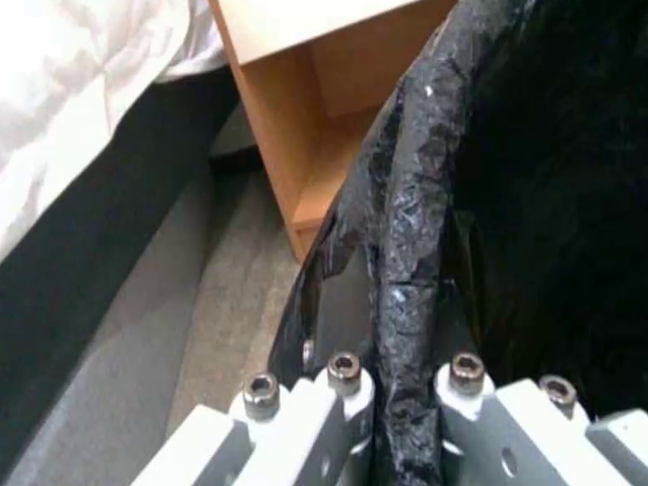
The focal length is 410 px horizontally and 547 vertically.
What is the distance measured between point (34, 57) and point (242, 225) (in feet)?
1.797

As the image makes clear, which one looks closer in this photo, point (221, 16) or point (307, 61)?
point (221, 16)

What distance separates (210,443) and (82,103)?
0.377 meters

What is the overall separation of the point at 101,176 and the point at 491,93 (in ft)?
1.368

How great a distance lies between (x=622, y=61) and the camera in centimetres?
15.1

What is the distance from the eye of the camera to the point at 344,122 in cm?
86.5

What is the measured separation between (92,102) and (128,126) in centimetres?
8.8

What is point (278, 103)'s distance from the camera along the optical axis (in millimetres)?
675

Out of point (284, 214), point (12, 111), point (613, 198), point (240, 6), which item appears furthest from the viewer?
point (284, 214)

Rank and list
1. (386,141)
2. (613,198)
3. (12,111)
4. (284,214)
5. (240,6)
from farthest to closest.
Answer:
(284,214) > (240,6) > (12,111) > (613,198) > (386,141)

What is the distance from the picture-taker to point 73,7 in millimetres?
366

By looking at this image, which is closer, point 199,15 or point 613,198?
point 613,198

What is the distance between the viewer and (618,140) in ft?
0.547

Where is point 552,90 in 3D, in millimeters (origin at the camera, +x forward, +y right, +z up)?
(152, 87, 44)

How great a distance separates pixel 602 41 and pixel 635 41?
1.4 cm

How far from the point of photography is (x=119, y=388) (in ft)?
1.577

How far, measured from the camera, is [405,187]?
0.342 ft

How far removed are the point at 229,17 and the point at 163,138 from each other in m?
0.145

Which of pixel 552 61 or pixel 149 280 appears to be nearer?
pixel 552 61

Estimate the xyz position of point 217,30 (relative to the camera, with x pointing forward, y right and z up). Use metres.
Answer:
(0.596, -0.148, 0.223)

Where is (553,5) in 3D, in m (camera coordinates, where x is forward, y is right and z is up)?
(0.128, 0.073, 0.057)

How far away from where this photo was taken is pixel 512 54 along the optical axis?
12.9cm

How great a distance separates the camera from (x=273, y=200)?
897 mm
